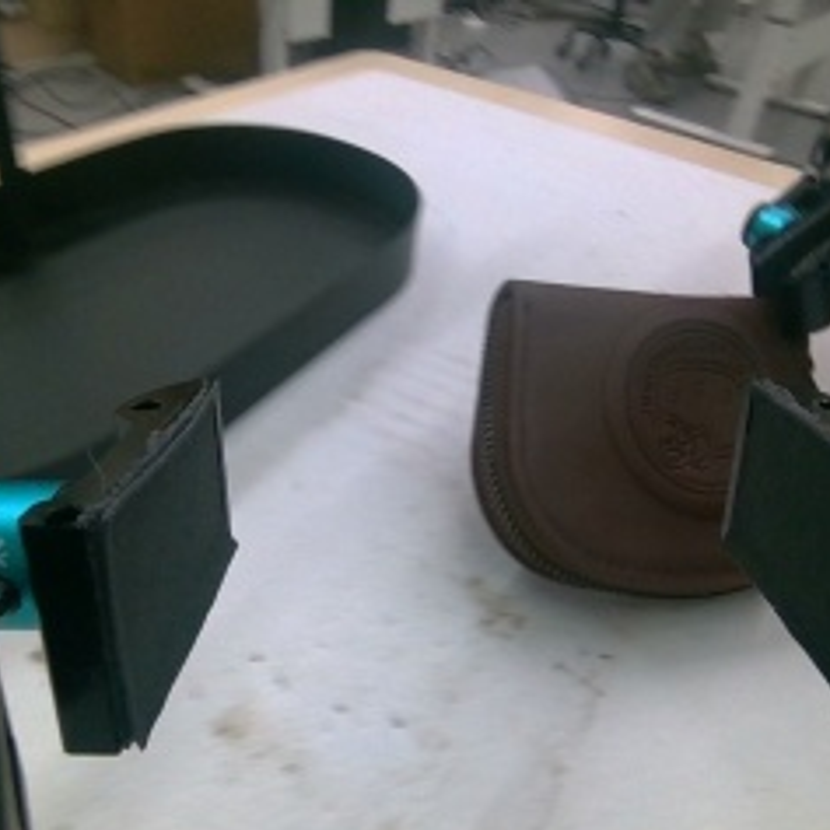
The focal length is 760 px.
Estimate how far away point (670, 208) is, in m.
0.447
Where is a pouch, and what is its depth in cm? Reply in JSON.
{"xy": [614, 443], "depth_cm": 20.5}
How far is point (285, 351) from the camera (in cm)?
27.0
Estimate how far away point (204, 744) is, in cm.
17.4
